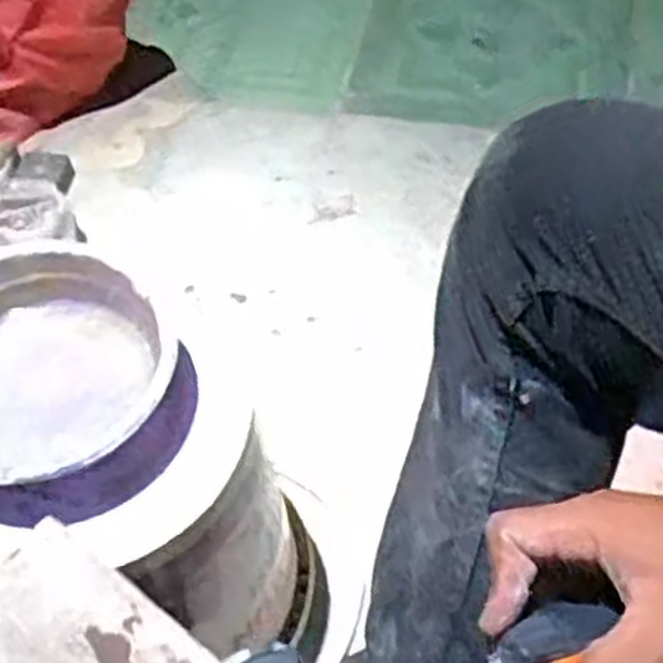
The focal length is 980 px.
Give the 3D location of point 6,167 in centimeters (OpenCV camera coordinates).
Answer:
(-41.8, -20.9, 129.0)

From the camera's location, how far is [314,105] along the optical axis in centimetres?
145.8

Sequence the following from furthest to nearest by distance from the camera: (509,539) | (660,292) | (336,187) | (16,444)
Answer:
(336,187)
(16,444)
(660,292)
(509,539)

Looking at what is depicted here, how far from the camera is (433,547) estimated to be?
22.34 inches

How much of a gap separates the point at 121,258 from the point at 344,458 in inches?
15.85

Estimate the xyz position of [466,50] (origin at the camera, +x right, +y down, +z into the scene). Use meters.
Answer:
(0.184, -0.380, 1.406)

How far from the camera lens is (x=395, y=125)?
4.334 ft

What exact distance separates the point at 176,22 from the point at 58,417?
3.105 ft

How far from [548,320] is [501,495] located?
0.10 metres

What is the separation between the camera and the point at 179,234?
1.29 meters

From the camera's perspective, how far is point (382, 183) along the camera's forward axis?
128.1cm

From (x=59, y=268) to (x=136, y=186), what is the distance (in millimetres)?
620

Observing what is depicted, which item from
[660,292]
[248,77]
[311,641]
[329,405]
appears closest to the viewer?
[660,292]

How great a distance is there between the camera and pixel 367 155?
1.30m

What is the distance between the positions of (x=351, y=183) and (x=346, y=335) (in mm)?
230

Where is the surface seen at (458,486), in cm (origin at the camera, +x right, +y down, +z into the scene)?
(7.2, 8.8, 55.1)

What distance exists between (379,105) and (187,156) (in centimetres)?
26.7

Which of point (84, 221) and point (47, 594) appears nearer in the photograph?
point (47, 594)

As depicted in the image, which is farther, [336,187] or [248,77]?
[248,77]

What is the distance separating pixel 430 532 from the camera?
572mm

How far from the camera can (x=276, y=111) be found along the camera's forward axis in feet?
4.61

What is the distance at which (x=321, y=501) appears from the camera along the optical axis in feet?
3.52

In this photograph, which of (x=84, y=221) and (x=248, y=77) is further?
(x=248, y=77)
